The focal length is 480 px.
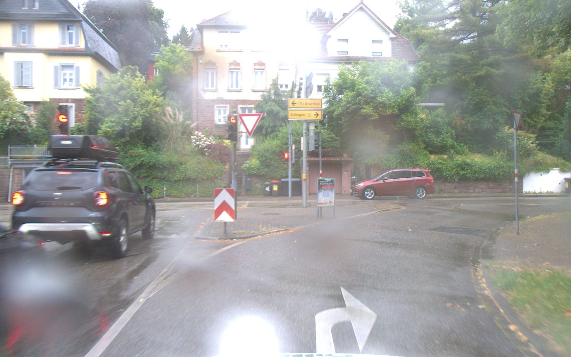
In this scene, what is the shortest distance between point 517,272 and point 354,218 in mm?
8697

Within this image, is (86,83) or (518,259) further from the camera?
(86,83)

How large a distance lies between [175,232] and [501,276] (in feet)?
25.1

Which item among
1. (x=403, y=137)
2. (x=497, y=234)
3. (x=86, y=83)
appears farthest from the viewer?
(x=403, y=137)

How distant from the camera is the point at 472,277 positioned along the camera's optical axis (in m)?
7.12

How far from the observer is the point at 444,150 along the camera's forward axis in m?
37.6

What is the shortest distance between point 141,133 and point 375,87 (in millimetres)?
16963

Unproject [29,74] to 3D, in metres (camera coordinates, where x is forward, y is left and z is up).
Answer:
(39.52, 21.48, 7.95)

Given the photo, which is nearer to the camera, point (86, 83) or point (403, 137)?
point (86, 83)

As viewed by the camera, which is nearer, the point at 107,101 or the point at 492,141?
the point at 107,101

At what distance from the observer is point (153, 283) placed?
646 cm

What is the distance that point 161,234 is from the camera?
11.2 metres

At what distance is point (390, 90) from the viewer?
35.4 metres

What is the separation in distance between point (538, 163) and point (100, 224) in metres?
33.7

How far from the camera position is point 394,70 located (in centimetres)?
3530

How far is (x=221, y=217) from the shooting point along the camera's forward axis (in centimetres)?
1156

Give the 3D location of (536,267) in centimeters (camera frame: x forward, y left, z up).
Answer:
(660, -338, -120)

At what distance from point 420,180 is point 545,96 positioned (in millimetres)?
26588

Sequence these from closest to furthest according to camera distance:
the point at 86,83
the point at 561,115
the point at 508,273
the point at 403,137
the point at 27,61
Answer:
the point at 508,273
the point at 86,83
the point at 403,137
the point at 27,61
the point at 561,115

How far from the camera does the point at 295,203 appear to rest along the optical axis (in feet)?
38.0

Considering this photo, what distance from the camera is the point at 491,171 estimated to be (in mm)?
33522

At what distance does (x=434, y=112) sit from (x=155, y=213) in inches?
1239

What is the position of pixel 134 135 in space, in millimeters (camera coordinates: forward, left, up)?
(34173, 11058, 2699)
